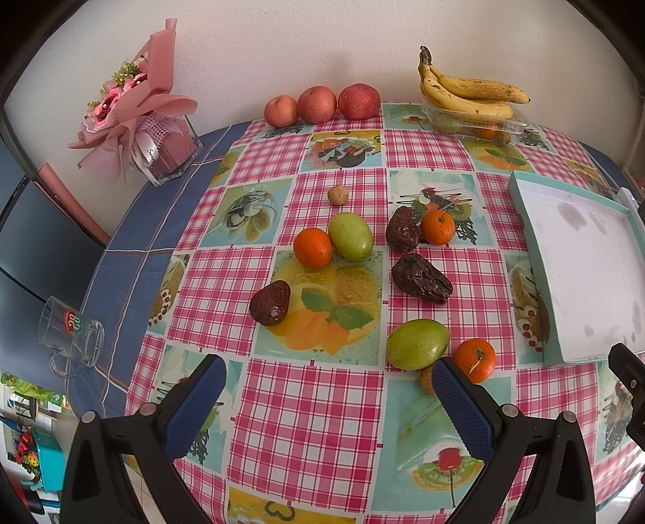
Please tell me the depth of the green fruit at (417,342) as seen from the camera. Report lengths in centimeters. 16.5 centimeters.
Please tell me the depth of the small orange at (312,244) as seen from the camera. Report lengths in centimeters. 22.4 centimeters.
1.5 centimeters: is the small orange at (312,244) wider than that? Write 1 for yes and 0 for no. 1
